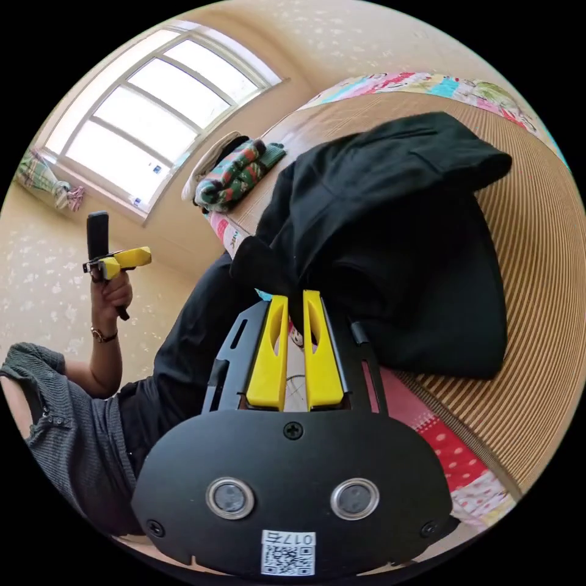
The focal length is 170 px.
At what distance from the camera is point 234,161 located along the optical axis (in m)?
0.40

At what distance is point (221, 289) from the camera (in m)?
0.40

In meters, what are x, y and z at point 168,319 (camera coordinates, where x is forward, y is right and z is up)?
(0.901, -0.778, -0.129)

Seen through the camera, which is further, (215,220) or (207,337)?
(215,220)

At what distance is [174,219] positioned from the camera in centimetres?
121.1

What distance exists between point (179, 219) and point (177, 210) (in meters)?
0.08

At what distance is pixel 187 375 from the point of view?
12.45 inches

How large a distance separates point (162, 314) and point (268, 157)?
1.03 meters

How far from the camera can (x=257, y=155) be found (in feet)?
1.34

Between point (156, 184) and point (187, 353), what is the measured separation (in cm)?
162.8

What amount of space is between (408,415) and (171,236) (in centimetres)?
181.1

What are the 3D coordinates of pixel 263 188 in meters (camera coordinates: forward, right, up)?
(0.414, -0.081, 0.304)

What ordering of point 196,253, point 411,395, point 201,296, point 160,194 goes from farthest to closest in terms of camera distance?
point 196,253 → point 160,194 → point 201,296 → point 411,395

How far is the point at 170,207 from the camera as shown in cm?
113.3

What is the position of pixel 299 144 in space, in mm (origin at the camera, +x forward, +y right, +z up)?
(427, 22, 507)

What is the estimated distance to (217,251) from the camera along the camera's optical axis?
156.9 centimetres

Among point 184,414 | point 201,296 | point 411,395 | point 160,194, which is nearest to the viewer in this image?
point 411,395

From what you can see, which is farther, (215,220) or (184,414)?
(215,220)

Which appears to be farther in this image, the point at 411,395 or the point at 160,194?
the point at 160,194

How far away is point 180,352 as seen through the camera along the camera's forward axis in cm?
33.8

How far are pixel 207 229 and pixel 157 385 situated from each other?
1.48 metres

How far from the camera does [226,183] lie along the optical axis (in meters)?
0.41

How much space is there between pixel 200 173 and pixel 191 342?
64.4cm
